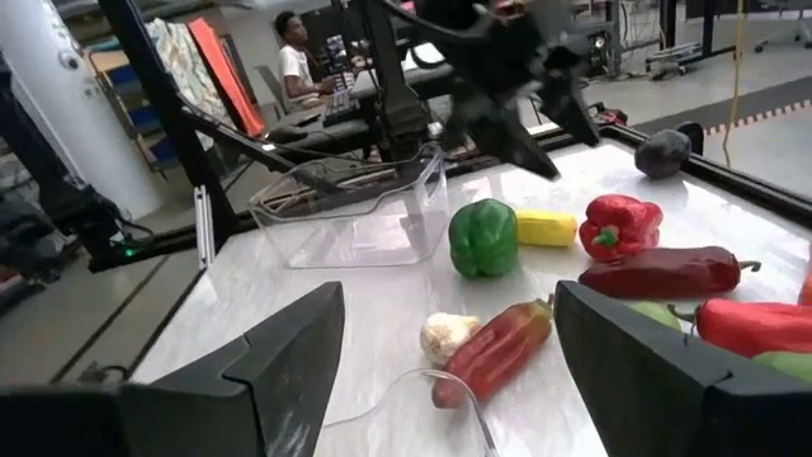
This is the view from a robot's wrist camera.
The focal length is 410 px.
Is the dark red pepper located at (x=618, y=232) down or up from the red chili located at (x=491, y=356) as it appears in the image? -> Up.
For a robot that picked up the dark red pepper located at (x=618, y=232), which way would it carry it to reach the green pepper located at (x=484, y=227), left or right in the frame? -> Left.
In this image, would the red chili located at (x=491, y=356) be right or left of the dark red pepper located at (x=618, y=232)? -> Left.
